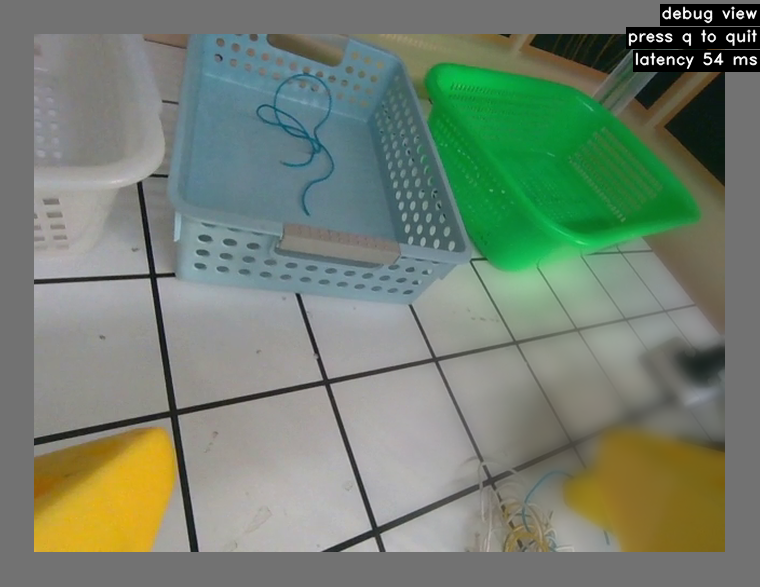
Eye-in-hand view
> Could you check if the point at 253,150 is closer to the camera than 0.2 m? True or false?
false
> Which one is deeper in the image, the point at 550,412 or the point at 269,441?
the point at 550,412
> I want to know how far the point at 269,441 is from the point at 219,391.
approx. 0.045 m
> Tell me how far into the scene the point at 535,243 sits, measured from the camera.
approx. 0.402 m
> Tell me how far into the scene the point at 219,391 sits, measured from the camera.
approx. 0.268 m
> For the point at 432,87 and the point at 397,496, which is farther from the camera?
the point at 432,87
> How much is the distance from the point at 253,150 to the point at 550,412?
approx. 0.363 m
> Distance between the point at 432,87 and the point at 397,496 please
approx. 0.380 m
